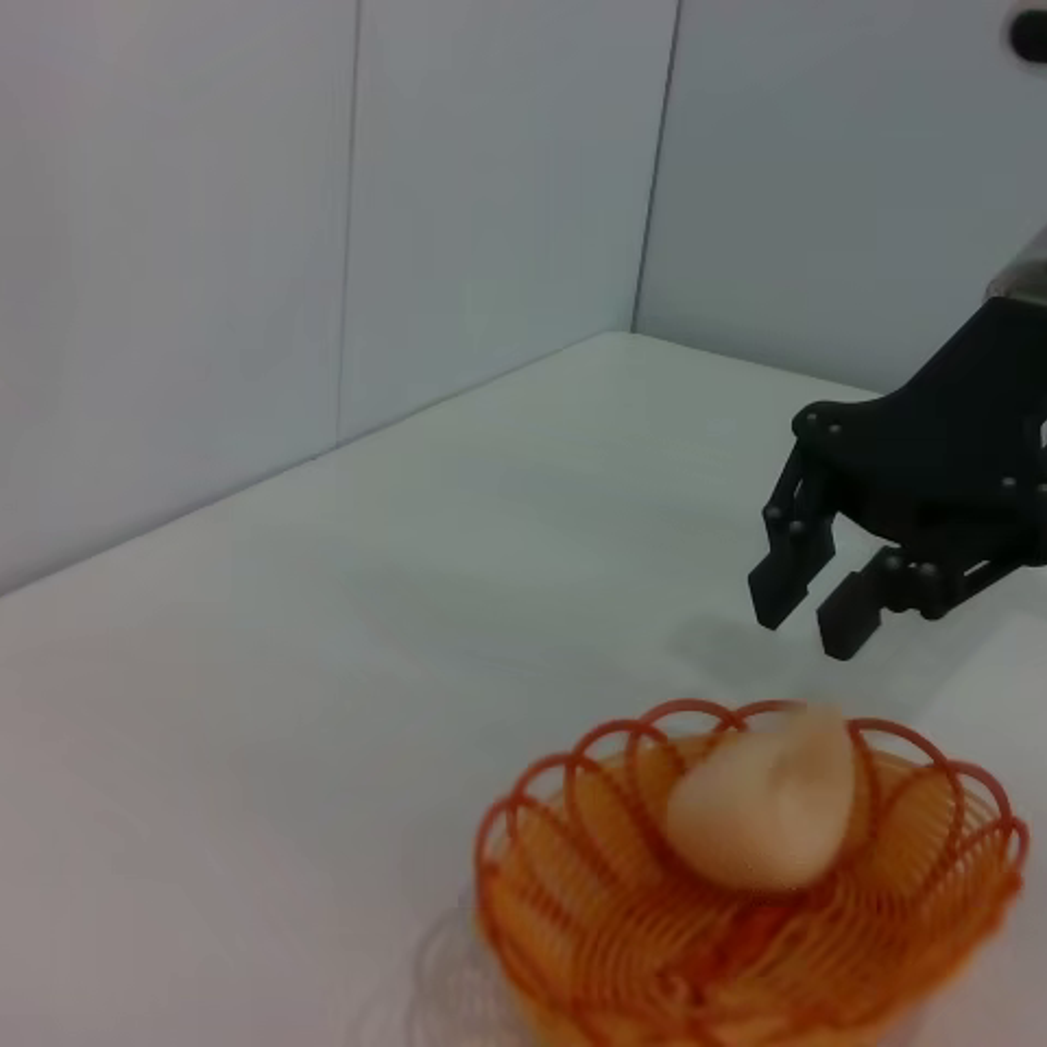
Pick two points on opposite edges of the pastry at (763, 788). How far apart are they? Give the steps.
True span ≈ 4.7 cm
Opposite edges: (723, 742), (830, 865)
Apparent span = √((830 − 723)² + (865 − 742)²) = 163 px
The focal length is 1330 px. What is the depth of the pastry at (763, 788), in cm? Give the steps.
Depth = focal length × true span ÷ apparent span = 1330 × 4.7 ÷ 163 = 38.3 cm
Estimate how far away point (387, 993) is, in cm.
33.5
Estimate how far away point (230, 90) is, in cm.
51.3
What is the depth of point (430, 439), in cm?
68.7
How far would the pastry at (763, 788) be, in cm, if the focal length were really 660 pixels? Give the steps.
Depth = focal length × true span ÷ apparent span = 660 × 4.7 ÷ 163 = 19.0 cm
